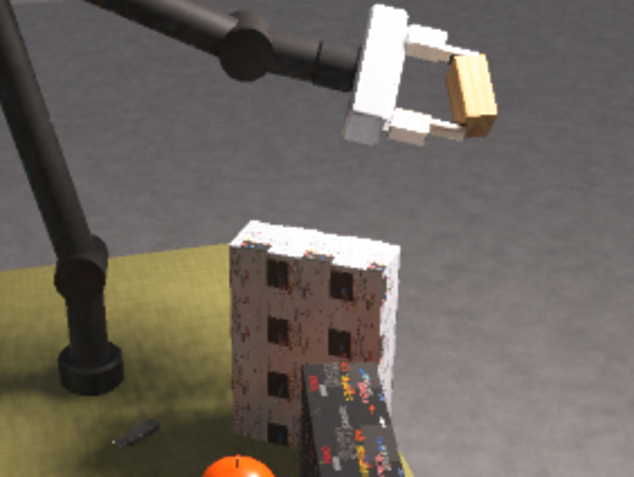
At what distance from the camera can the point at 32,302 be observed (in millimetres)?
1466

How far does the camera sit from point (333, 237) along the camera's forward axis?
1151mm

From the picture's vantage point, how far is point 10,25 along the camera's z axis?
44.14 inches

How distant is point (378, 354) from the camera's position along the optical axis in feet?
3.710

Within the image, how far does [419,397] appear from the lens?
264.4cm

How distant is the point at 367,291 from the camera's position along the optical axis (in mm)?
1105

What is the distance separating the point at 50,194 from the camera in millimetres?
1192
